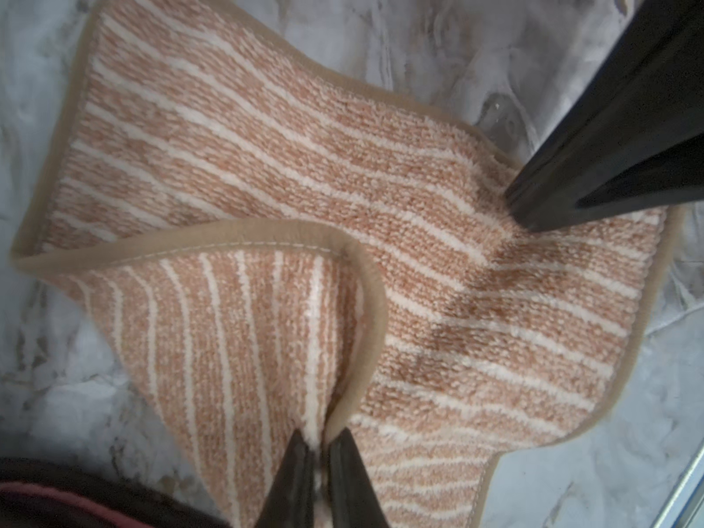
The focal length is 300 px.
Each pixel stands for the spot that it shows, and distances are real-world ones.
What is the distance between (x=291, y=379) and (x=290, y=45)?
11.6 cm

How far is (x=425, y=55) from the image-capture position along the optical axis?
0.411 ft

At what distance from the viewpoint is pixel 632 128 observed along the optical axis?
2.87 inches

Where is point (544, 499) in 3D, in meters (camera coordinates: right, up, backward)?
(0.099, -0.115, -0.161)

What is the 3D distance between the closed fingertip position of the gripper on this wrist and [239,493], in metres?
0.049

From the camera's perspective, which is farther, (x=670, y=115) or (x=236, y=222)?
(x=236, y=222)

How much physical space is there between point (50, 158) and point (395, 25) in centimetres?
14.1

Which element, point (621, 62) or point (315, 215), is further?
point (315, 215)

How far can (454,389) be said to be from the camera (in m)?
0.114

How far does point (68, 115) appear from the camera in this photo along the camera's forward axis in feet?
0.328

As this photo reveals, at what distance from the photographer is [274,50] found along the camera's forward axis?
112 mm

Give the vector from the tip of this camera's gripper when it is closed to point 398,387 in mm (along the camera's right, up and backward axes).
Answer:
(26, 8, -19)

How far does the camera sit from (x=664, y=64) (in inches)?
2.73

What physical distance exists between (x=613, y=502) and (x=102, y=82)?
0.992ft

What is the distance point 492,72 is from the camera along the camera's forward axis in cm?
13.2

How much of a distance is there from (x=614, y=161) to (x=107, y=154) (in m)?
0.157

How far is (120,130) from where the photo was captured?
103 mm

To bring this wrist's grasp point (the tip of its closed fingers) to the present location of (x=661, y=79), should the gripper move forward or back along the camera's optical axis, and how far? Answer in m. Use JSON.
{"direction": "back", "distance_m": 0.025}

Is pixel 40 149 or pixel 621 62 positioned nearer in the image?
pixel 621 62

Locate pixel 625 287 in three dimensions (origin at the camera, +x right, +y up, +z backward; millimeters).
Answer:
(100, -8, -119)

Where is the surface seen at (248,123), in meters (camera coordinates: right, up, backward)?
(-0.040, 0.050, -0.111)

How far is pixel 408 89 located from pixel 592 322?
0.360ft

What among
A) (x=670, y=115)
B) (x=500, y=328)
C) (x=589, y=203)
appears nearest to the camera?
(x=670, y=115)

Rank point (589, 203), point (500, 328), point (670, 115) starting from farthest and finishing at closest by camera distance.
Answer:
1. point (500, 328)
2. point (589, 203)
3. point (670, 115)

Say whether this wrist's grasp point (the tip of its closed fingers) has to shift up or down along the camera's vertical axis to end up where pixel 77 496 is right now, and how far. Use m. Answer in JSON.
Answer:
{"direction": "down", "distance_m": 0.035}

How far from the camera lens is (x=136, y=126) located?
0.103 meters

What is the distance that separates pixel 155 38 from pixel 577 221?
15.5 centimetres
